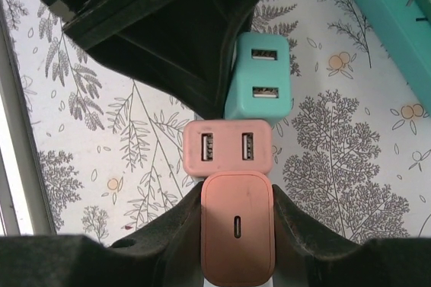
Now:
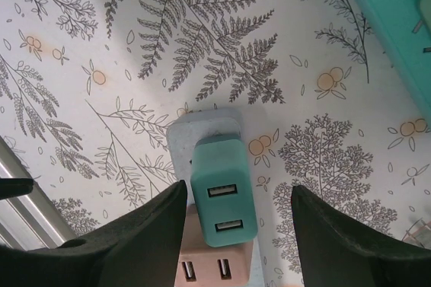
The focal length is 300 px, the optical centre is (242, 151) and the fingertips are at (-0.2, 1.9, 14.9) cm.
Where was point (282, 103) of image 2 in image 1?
[299, 75]
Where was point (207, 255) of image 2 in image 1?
[230, 126]
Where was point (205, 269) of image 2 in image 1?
[225, 145]
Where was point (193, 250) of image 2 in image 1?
[216, 119]
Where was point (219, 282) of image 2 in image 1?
[239, 162]
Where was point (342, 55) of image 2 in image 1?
[348, 44]
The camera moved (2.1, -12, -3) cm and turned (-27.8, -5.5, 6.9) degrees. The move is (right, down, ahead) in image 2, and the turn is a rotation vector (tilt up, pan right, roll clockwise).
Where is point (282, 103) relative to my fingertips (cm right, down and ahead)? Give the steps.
Same point in image 1: (299, 75)
Lens distortion: small
Without the rotation = (299, 75) rotated by (27.8, 5.5, -6.9) degrees = (329, -136)
Disparity in y = -136 - 103 = -239 px
Pixels from centre = -136 - 151 = -287 px
Depth = (focal length · move down - pixels from centre · move ahead) / disparity = (300 · (-12) - (-287) · (-3)) / (-239) = (-3600 - 861) / (-239) = -4461 / (-239) = 18.7 cm
Right of the camera = (x - centre x) · depth / focal length = (282 - 242) · 18.7 / 300 = 2.5 cm
Down from the camera = (y - centre y) · depth / focal length = (103 - 151) · 18.7 / 300 = -3.0 cm
Offset = (right, down, depth) - fingertips = (2.5, -3.0, 18.7) - (-0.2, 1.9, 14.9) = (2.7, -4.9, 3.8) cm
Between the fingers? no
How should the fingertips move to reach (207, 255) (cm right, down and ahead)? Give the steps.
Same point in image 1: (230, 126)
Lens distortion: small
Without the rotation = (230, 126) rotated by (27.8, 5.5, -6.9) degrees = (246, -40)
Disparity in y = -40 - 255 = -295 px
Pixels from centre = -40 - 151 = -191 px
Depth = (focal length · move down - pixels from centre · move ahead) / disparity = (300 · (-12) - (-191) · (-3)) / (-295) = (-3600 - 573) / (-295) = -4173 / (-295) = 14.1 cm
Right of the camera = (x - centre x) · depth / focal length = (207 - 242) · 14.1 / 300 = -1.6 cm
Down from the camera = (y - centre y) · depth / focal length = (255 - 151) · 14.1 / 300 = 4.9 cm
Offset = (right, down, depth) - fingertips = (-1.6, 4.9, 14.1) - (-0.2, 1.9, 14.9) = (-1.4, 3.0, -0.8) cm
Between the fingers? maybe
